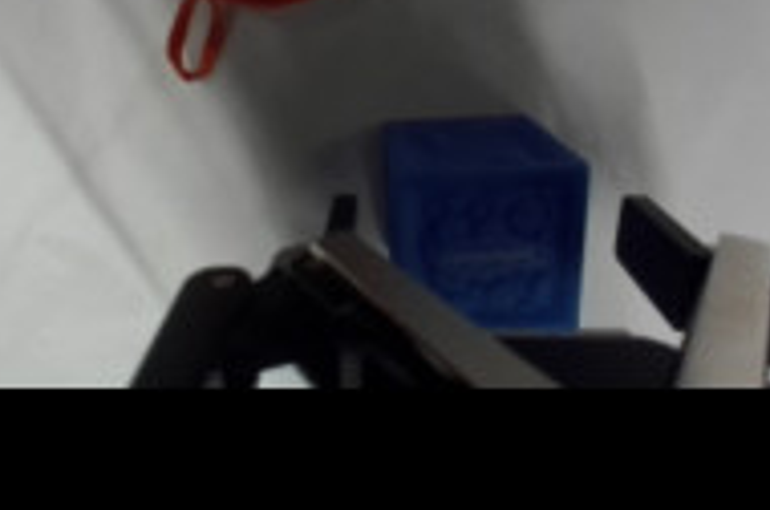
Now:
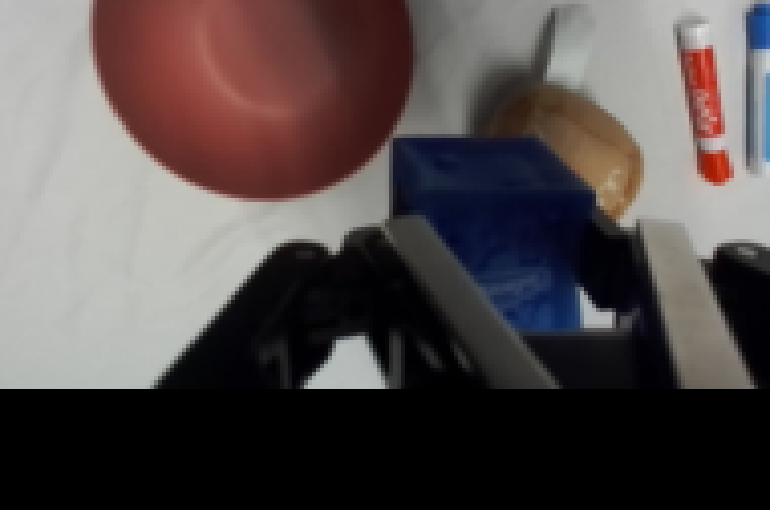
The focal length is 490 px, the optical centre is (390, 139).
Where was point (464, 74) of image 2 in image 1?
out of view
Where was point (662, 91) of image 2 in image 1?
out of view
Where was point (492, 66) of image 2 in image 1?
out of view
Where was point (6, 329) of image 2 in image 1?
out of view
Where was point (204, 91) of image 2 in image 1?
out of view
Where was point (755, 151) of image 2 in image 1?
out of view
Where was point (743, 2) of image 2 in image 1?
out of view
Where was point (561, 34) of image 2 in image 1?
out of view
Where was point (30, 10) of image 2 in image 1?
out of view
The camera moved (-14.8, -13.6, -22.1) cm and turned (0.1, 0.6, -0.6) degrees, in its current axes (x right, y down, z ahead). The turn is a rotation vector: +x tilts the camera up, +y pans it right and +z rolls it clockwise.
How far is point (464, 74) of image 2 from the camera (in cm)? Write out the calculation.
In image 1: out of view, so can't triangulate
Estimated depth ≈ 33.5 cm
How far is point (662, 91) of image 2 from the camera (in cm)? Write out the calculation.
In image 1: out of view, so can't triangulate
Estimated depth ≈ 34.6 cm
